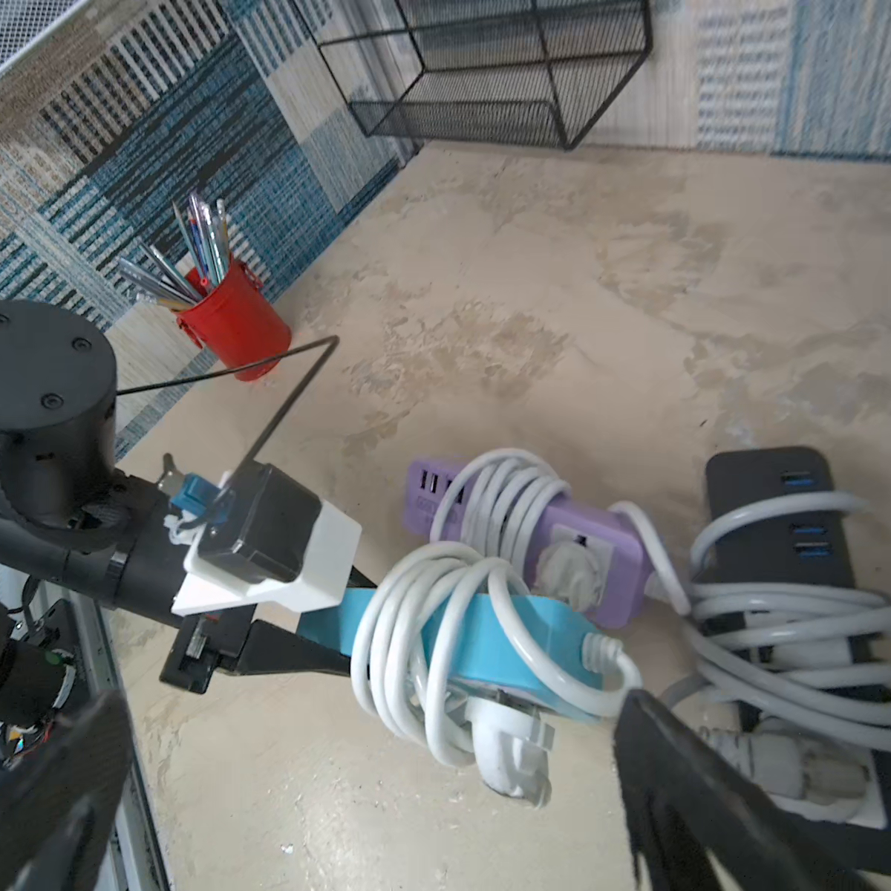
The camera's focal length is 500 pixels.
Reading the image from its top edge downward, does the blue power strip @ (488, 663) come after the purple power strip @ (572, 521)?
yes
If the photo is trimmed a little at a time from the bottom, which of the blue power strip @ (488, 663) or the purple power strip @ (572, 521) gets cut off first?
the blue power strip
